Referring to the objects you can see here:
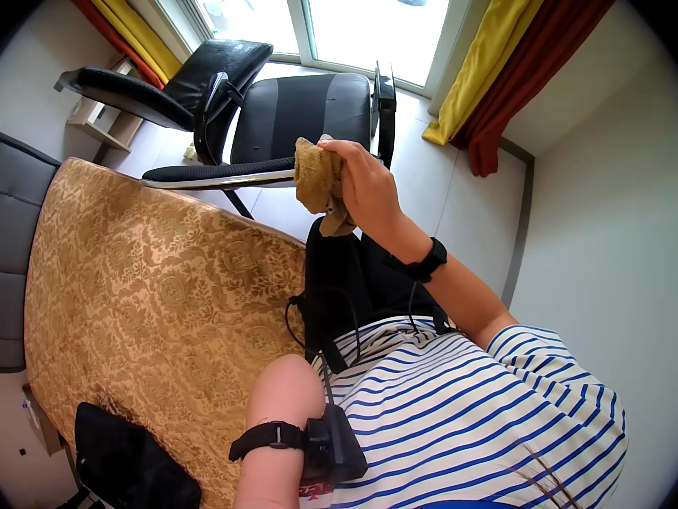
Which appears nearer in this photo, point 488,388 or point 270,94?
point 488,388

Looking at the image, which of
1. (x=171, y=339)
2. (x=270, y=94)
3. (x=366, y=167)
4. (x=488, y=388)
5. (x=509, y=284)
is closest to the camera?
(x=488, y=388)

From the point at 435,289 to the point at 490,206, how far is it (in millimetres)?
989

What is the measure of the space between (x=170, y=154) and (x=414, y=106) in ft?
4.523

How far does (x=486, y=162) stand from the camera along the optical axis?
3.425ft

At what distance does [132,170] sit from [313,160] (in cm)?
172.5

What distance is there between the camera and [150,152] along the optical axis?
1224 millimetres

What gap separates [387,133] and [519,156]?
1.002 metres

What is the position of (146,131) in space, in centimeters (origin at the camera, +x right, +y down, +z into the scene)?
(-122.7, -82.7, 120.4)

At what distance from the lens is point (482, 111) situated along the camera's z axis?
80.0cm

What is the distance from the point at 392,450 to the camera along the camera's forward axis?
0.599ft

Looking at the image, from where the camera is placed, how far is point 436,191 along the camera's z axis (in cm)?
110.5

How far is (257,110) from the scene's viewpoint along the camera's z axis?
2.437 ft

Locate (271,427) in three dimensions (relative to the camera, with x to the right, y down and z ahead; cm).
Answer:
(-5.4, 13.7, 17.0)

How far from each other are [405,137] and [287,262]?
932 mm

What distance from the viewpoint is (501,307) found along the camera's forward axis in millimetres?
310

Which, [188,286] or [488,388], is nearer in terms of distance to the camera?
[488,388]

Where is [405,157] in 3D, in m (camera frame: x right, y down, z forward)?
(0.320, -0.467, 1.166)

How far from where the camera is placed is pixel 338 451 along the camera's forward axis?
15.5cm

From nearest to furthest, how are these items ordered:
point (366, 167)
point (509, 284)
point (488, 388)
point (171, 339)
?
point (488, 388)
point (366, 167)
point (171, 339)
point (509, 284)

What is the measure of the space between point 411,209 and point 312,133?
59.1cm

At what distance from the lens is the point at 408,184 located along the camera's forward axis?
1139mm
